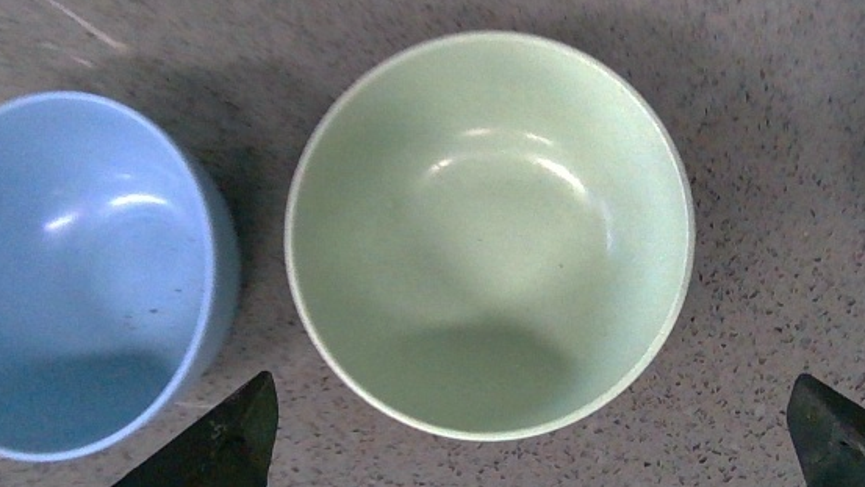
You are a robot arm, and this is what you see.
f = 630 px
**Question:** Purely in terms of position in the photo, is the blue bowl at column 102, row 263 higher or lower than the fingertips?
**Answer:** higher

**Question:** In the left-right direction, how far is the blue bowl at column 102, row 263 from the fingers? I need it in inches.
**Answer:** left: 6.7

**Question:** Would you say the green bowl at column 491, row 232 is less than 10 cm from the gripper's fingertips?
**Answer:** no

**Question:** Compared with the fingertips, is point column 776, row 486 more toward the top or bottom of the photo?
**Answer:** bottom

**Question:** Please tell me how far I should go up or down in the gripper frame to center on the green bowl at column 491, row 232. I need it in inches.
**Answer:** down: 2.0

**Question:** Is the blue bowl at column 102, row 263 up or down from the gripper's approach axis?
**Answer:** down

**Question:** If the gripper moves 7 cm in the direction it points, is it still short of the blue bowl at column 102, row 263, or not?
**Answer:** yes

